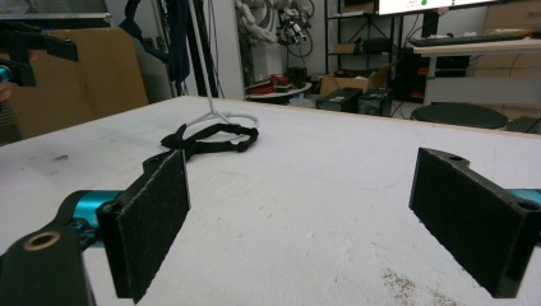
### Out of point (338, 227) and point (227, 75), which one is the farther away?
The more distant is point (227, 75).

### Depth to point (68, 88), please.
1.67 m.

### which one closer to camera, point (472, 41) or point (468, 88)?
That would be point (472, 41).

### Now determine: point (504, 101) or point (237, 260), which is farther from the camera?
The farther one is point (504, 101).

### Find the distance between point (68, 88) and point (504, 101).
Around 2.56 m.

